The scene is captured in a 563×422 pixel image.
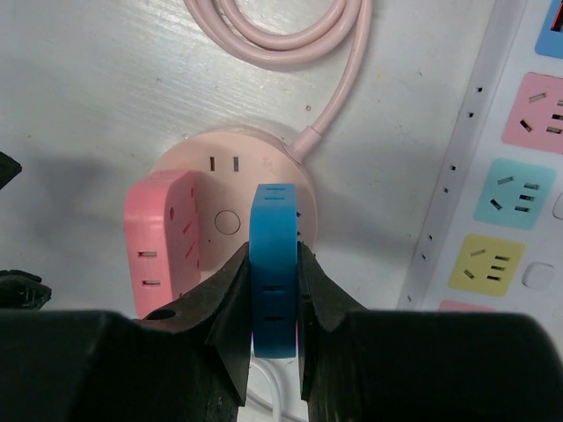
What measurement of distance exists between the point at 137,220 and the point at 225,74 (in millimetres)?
106

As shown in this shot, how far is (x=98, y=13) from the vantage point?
0.189m

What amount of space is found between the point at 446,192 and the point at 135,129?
0.609 feet

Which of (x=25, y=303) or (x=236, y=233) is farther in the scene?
(x=236, y=233)

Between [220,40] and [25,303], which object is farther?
[220,40]

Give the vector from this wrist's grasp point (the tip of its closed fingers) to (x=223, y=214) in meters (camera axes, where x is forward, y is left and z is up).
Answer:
(0.040, 0.031, 0.015)

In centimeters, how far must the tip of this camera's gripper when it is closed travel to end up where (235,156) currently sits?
6.0

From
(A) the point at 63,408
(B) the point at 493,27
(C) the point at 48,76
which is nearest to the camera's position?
(A) the point at 63,408

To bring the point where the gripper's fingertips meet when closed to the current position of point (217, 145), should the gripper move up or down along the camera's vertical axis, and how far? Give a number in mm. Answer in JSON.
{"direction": "up", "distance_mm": 51}

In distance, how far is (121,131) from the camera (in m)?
0.208

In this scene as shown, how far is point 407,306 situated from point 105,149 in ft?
0.698

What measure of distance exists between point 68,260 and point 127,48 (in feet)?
0.479

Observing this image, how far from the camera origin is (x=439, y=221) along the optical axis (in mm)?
196

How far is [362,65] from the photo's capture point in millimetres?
192

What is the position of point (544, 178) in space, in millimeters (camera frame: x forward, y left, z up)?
(176, -131, 16)

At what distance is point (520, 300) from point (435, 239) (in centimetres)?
6.1

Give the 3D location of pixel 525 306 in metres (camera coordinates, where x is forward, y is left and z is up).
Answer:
(0.198, -0.138, -0.056)

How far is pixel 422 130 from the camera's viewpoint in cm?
20.1

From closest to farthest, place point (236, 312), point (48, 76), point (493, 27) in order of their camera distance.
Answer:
1. point (236, 312)
2. point (493, 27)
3. point (48, 76)

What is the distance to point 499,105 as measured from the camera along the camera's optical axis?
0.167 meters

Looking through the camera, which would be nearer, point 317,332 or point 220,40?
point 317,332

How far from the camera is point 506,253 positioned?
189 millimetres

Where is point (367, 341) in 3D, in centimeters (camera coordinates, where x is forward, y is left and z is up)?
(3.2, -0.7, -1.2)

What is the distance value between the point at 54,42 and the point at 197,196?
0.400 ft

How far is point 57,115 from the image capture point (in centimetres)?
20.6

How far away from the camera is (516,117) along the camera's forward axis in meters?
0.168

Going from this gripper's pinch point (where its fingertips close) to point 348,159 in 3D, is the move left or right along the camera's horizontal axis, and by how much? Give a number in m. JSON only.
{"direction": "right", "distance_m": 0.041}
